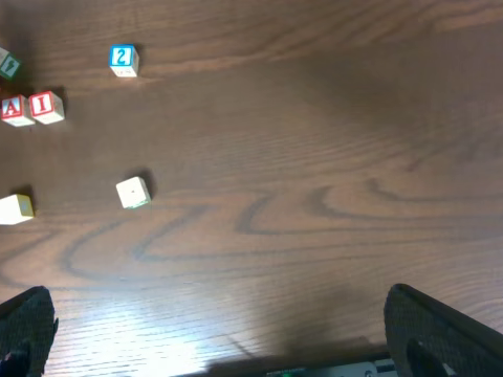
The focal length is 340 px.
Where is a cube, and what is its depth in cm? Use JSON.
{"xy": [125, 59], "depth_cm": 43.8}
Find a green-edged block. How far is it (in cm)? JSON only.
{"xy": [8, 69], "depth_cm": 46.4}
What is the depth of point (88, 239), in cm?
44.1
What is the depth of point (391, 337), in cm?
9.0
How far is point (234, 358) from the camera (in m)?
0.413
